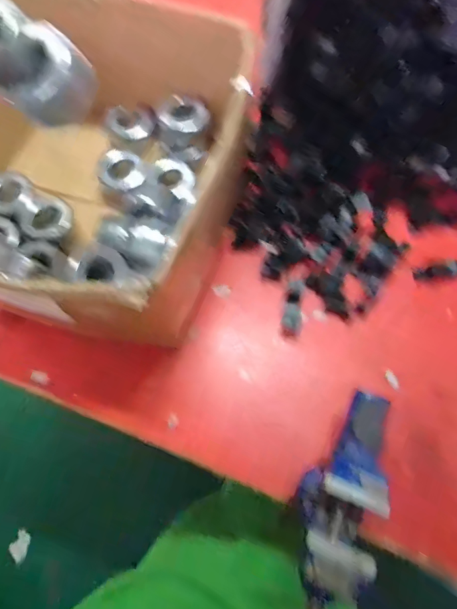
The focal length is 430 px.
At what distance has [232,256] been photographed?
0.54m

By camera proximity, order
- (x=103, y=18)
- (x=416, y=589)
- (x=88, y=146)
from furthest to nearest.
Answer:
(x=88, y=146)
(x=103, y=18)
(x=416, y=589)

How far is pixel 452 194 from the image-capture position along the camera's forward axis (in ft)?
1.83

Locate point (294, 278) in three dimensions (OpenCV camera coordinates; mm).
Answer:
(81, -31, 524)

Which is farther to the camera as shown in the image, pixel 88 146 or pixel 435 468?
pixel 88 146

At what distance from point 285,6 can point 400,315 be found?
0.38 m

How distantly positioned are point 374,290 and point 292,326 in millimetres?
107

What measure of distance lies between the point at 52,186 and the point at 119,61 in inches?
7.16

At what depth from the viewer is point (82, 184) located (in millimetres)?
583

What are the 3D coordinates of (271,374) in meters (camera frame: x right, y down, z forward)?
(0.050, 0.081, 0.496)

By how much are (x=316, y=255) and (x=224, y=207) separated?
13.0 centimetres

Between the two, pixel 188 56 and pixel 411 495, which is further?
pixel 188 56

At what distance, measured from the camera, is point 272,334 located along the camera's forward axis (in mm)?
514

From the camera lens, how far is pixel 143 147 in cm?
58.0

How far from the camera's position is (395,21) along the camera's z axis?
54.8 cm

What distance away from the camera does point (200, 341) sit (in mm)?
513

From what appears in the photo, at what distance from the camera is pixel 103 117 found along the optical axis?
22.47 inches

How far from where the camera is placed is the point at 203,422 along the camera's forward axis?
49.5 centimetres

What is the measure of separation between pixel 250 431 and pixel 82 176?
1.314 ft

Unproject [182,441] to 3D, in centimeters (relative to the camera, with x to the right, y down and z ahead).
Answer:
(-5.2, 15.8, 49.3)

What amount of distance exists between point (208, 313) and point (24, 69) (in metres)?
0.30

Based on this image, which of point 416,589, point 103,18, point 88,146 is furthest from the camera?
point 88,146

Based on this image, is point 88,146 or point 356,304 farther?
point 88,146
